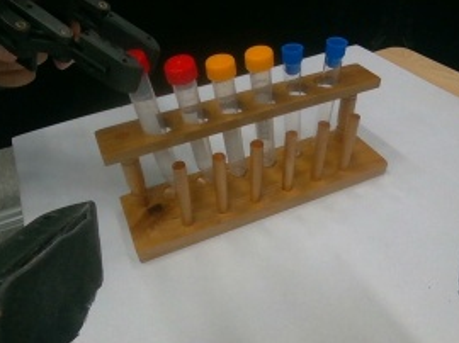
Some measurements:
Numbering the items starting from the image's left edge, which gets number 1, the blue cap at (x=291, y=50) or the red cap at (x=179, y=68)?
Answer: The red cap.
To swap the places of the blue cap at (x=291, y=50) and the red cap at (x=179, y=68), which way in the image must the blue cap at (x=291, y=50) move, left or right?
Answer: Left.
